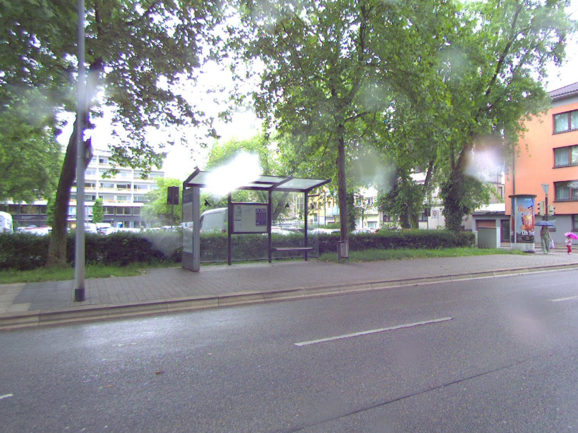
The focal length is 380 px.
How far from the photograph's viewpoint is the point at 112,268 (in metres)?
10.5

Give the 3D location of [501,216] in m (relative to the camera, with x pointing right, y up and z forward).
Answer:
(20.38, 0.03, 35.90)

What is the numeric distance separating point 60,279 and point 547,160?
119 ft

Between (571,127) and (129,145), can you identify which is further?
(571,127)

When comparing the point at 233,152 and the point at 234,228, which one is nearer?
the point at 234,228

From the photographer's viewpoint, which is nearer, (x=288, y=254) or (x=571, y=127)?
(x=288, y=254)

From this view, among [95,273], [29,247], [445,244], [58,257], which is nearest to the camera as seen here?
[95,273]

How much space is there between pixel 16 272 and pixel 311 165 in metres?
12.1

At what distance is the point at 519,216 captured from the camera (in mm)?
21490

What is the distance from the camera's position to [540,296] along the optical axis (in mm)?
7724

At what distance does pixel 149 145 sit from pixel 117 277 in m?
7.77

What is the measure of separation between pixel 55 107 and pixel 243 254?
1556 centimetres

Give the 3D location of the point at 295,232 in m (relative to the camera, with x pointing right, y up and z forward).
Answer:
(0.32, -0.67, 16.87)

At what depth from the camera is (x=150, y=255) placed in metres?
13.4

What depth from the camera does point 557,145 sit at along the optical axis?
1248 inches

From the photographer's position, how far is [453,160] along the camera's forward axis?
20.7 meters

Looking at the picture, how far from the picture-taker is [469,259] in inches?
550

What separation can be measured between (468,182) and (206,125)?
554 inches

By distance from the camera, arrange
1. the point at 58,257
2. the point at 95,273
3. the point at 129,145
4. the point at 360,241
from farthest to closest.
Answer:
1. the point at 360,241
2. the point at 129,145
3. the point at 58,257
4. the point at 95,273

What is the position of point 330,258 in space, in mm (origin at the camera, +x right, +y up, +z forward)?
(1490, -1460, 13709)

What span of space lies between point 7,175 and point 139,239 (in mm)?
45519

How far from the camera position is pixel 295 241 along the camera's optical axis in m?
16.5

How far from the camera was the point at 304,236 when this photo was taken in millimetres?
14353
